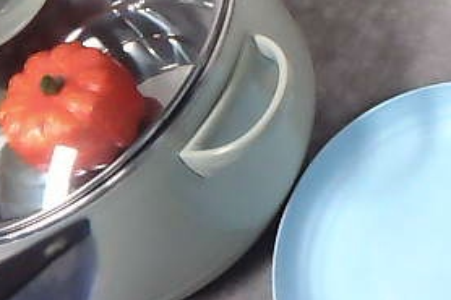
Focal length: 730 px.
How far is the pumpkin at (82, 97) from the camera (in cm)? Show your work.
Real size ≈ 7.5 cm
Edges: (22, 158), (118, 62)
Size in the image = √((118 - 22)² + (158 - 62)²) = 136 px
Distance = focal length · real size / size in the image = 730 · 7.5 / 136 = 40.3 cm
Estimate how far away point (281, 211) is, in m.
0.440
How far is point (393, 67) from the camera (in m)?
0.471
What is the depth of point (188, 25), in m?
0.490
